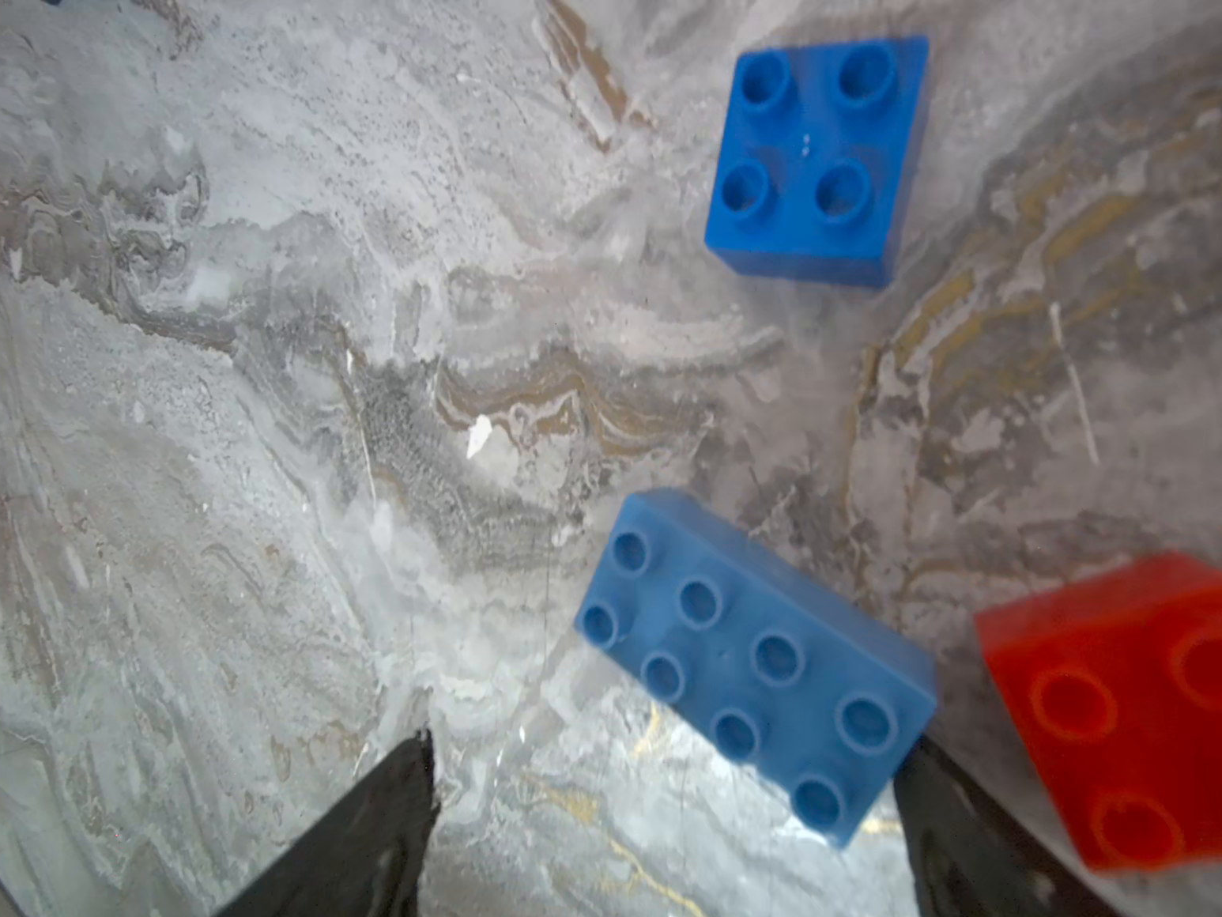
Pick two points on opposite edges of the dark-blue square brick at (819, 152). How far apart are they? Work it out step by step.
True size ≈ 3.3 cm
Opposite edges: (723, 134), (908, 169)
Size in pixels = √((908 − 723)² + (169 − 134)²) = 188 px
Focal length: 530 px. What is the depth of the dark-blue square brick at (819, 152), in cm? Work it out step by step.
Distance = focal length × true size / size in pixels = 530 × 3.3 / 188 = 9.3 cm
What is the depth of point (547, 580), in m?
0.142
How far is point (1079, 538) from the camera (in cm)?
9.0
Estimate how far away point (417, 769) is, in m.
0.089
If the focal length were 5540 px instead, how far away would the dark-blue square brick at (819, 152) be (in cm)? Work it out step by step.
Distance = focal length × true size / size in pixels = 5540 × 3.3 / 188 = 97.2 cm
